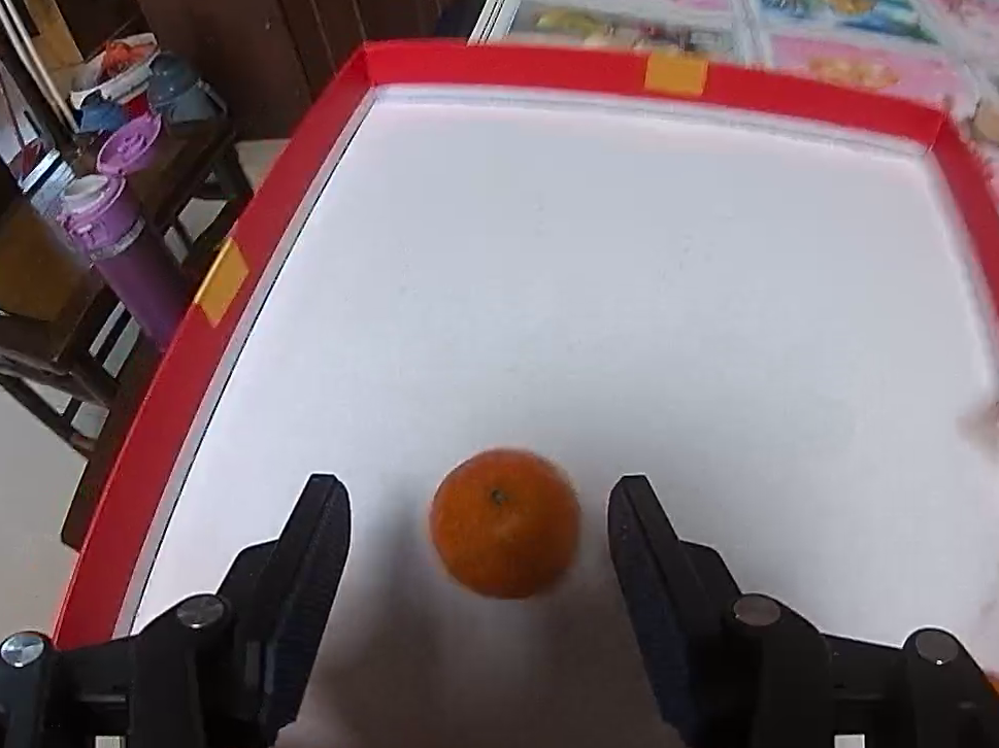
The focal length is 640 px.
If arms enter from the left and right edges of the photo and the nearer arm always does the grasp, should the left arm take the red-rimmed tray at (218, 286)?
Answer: Yes.
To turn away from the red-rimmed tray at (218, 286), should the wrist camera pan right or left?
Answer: Right.
